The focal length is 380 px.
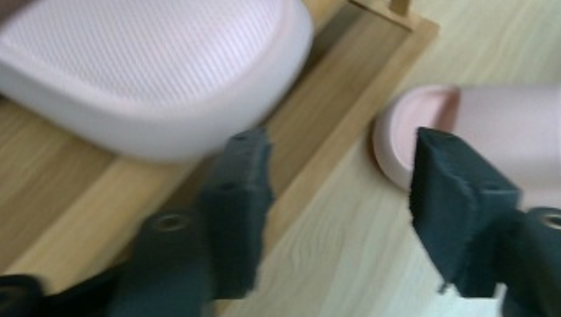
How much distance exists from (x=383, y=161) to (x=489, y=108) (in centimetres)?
8.8

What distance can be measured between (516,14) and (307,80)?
0.780ft

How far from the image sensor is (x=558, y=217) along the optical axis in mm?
69

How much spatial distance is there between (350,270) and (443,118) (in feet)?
0.47

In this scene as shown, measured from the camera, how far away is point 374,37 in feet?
1.27

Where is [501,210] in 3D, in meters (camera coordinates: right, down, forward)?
(0.045, 0.010, 0.073)

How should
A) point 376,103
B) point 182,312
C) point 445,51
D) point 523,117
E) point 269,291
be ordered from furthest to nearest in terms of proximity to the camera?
point 445,51 → point 376,103 → point 269,291 → point 523,117 → point 182,312

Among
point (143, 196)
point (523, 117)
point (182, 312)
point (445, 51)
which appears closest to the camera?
point (182, 312)

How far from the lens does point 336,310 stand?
0.943 ft

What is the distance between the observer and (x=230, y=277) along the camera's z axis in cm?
8.6

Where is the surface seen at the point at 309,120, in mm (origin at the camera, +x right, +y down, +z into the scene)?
(28, -35, 355)

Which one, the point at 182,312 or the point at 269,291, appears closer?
the point at 182,312

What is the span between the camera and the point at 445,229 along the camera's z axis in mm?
85

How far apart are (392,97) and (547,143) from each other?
14.8 centimetres

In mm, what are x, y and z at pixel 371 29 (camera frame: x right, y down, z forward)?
(95, -135, 394)

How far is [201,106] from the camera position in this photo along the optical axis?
147mm

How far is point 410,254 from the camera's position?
29.8 cm

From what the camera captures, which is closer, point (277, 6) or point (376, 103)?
point (277, 6)

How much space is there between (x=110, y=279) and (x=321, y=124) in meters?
0.29

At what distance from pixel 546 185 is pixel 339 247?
162mm

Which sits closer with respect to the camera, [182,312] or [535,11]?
[182,312]

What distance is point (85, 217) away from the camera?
14.5cm

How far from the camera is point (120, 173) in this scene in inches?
5.95
